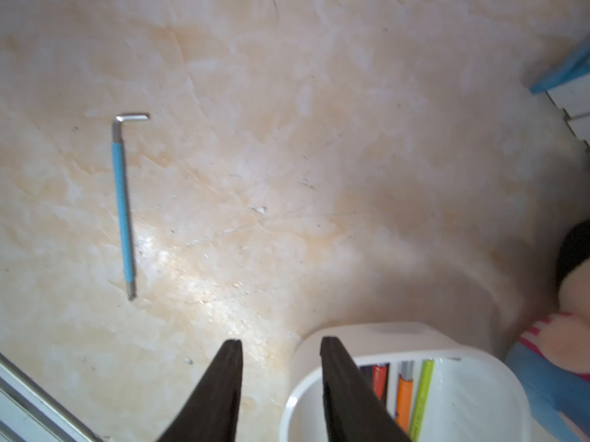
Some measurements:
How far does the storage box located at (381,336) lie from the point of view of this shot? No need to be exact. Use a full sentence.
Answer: Relative to the camera, the storage box located at (381,336) sits at a depth of 8 inches.
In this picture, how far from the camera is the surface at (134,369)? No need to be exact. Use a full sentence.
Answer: The distance from the camera to the surface at (134,369) is 8 inches.
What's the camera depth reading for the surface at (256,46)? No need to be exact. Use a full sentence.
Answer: Along the camera's viewing axis, the surface at (256,46) is 8 inches out.
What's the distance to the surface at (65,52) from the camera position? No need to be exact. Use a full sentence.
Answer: Judging by eye, the surface at (65,52) is 8 inches from the camera.
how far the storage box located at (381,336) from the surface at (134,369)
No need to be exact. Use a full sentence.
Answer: The real-world distance between the storage box located at (381,336) and the surface at (134,369) is approximately 9 inches.
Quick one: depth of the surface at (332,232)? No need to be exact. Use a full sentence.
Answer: The surface at (332,232) sits 9 inches from the camera.
